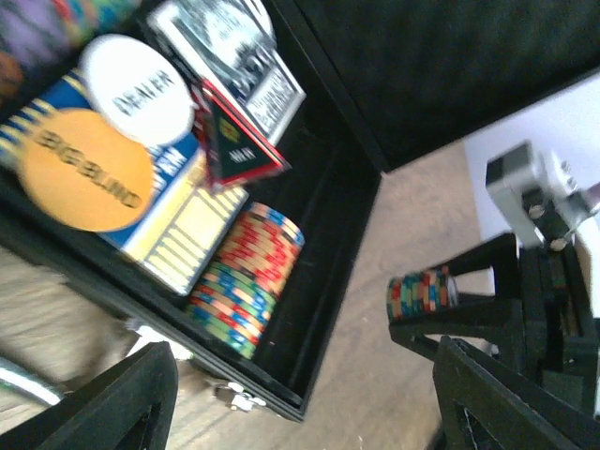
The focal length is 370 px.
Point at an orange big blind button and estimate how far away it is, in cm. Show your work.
Pixel: (86, 173)
Edges: (55, 218), (116, 131)
Apparent span = √((116 - 55)² + (218 - 131)²) = 106 px
Actual span ≈ 4.2 cm
Depth = focal length × actual span / apparent span = 370 × 4.2 / 106 = 14.7 cm
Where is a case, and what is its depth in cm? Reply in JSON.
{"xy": [424, 72], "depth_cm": 27.3}
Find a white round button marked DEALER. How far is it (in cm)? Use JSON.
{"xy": [138, 91], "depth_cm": 15.5}
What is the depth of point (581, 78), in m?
0.257
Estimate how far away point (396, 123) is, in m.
0.302
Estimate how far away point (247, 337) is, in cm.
17.0
